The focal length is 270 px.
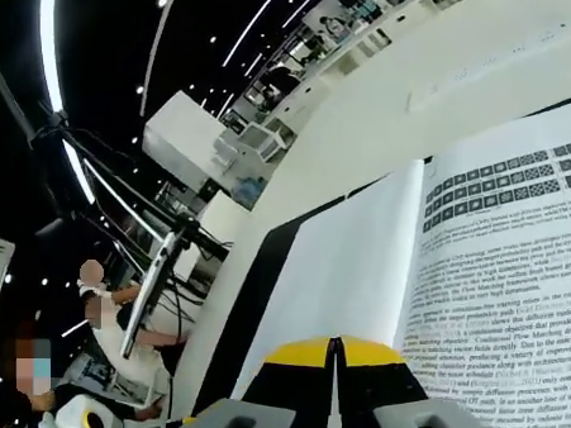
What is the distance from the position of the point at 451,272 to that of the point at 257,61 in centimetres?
580.5

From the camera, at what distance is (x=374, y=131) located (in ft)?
1.132

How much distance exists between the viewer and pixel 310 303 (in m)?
0.214

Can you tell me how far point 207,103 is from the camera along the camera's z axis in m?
5.126

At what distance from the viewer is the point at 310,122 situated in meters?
0.784

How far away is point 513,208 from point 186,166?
4.628 m

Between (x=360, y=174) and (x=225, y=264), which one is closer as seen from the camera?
(x=360, y=174)

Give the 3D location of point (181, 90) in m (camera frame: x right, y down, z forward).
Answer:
(-2.069, -2.338, 4.478)

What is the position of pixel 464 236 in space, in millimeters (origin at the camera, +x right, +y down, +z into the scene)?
(93, 11, 117)

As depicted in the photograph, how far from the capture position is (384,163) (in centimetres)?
26.4

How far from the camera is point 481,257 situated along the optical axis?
0.331 ft

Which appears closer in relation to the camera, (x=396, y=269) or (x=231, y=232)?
(x=396, y=269)

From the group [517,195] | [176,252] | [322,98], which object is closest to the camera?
[517,195]

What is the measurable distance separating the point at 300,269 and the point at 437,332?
179mm

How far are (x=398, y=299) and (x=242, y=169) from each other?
3.838 metres

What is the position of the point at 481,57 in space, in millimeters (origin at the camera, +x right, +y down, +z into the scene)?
(231, -200, 221)

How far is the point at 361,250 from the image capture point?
0.644 feet

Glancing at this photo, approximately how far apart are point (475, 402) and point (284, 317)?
0.190 meters

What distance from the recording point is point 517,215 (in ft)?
0.309

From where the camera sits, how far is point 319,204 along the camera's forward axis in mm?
339

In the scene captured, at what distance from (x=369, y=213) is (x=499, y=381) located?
0.562ft

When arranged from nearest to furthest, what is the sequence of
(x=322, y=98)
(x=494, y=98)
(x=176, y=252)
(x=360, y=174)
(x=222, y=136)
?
(x=494, y=98)
(x=360, y=174)
(x=176, y=252)
(x=322, y=98)
(x=222, y=136)

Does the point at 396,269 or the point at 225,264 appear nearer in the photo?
the point at 396,269
